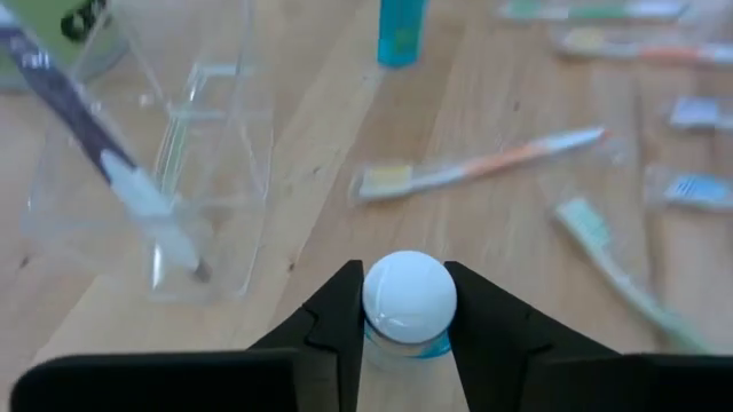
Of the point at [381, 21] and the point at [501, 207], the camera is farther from the point at [381, 21].
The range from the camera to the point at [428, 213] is 22cm.
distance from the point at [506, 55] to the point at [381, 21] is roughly 11cm
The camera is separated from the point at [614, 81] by 29cm.
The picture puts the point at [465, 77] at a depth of 28cm.
